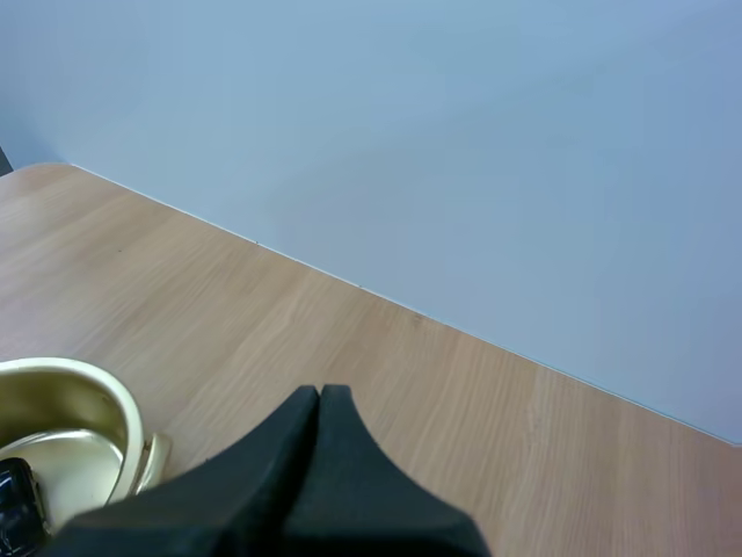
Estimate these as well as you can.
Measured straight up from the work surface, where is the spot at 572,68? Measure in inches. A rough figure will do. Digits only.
11
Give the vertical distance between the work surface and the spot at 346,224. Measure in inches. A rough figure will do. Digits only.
3
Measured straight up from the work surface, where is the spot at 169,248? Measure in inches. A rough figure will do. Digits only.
0
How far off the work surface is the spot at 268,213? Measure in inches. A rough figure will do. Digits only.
2
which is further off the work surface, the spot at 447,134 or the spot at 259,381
spot at 447,134
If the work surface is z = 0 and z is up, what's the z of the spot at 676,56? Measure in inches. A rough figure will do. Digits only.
11
